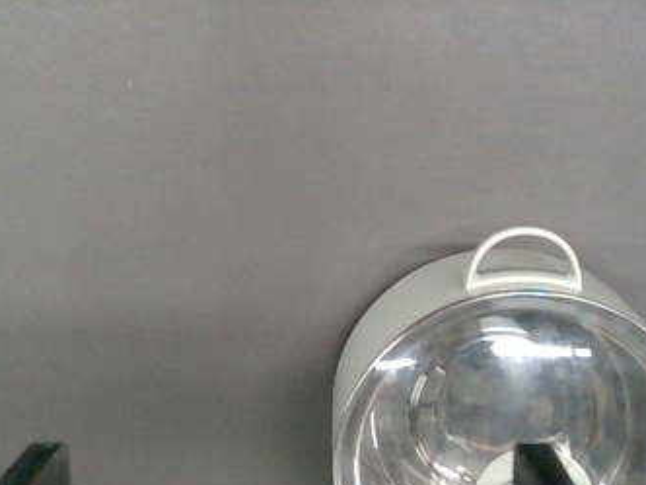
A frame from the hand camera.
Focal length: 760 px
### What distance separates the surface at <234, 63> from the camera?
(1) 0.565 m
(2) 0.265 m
(1)

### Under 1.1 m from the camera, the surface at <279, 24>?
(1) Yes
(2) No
(1)

